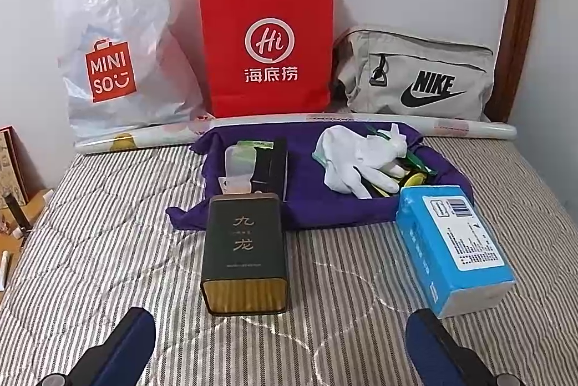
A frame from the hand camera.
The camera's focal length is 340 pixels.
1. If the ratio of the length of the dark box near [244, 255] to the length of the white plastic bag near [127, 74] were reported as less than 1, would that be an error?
No.
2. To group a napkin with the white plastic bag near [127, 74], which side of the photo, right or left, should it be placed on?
Left.
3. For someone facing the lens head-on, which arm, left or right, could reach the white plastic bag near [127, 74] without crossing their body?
Right.
